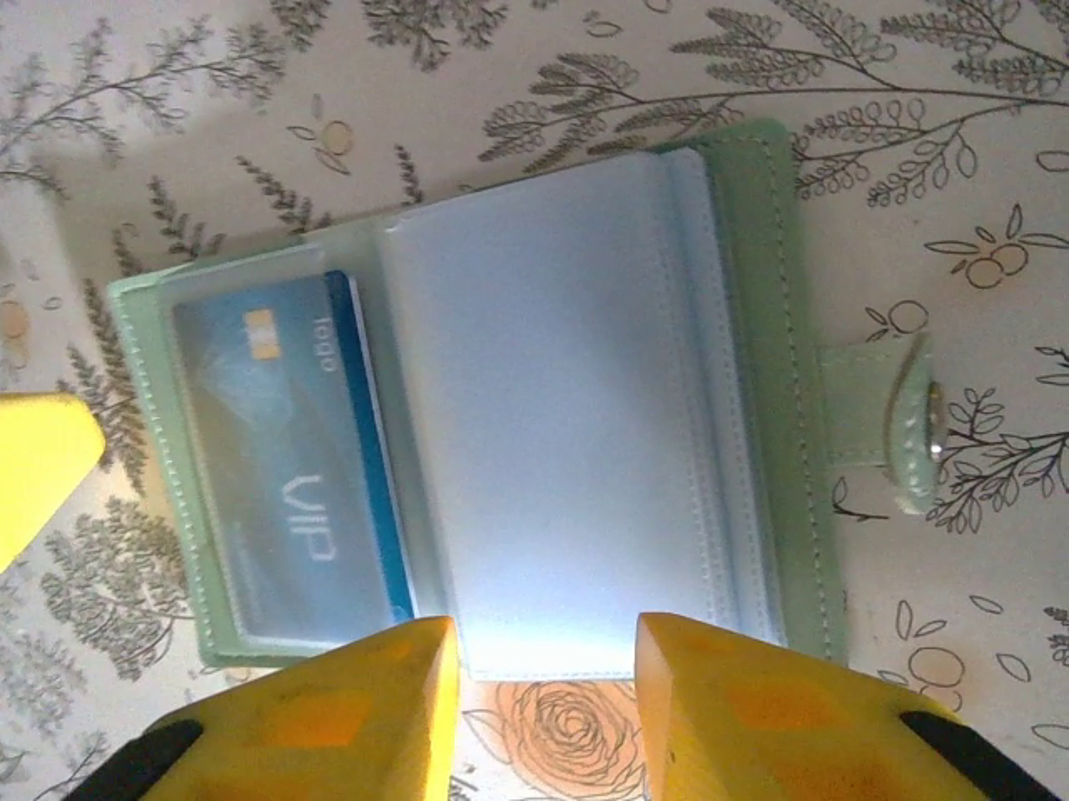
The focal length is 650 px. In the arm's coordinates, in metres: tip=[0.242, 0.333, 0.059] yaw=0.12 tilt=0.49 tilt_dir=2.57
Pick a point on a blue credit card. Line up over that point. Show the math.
Blue credit card: pixel (276, 374)
Going straight down, the gripper lands at: (619, 554)
Gap right in the picture ≈ -0.085 m
Gap up in the picture ≈ 0.033 m
Picture right, in the arm's axes = (cos(yaw), sin(yaw)) = (cos(0.12), sin(0.12)) = (0.993, 0.120)
Picture up, in the arm's axes = (-sin(yaw), cos(yaw)) = (-0.120, 0.993)
Move = gap right × picture right + gap up × picture up = -0.085 × (0.993, 0.120) + 0.033 × (-0.120, 0.993) = (-0.088, 0.023) m
New position = tip + move = (0.242, 0.333) + (-0.088, 0.023) = (0.154, 0.356) m
Length of the move = √((-0.088)² + 0.023²) = 0.091 m
Already lined up (within 0.02 m)? 0.091 ≥ 0.02, so no
